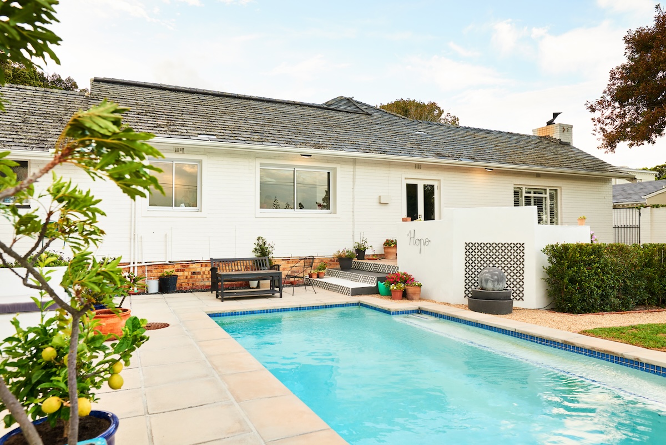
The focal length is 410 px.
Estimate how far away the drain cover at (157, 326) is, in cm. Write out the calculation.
Edge pixels: (144, 327), (169, 324)
True size: about 35.3 cm
Size in pixels = sqrt((169 - 144)^2 + (327 - 324)^2) = 25 px
Distance from the camera = focal length * true size / size in pixels = 410 * 35.3 / 25 = 578.9 cm
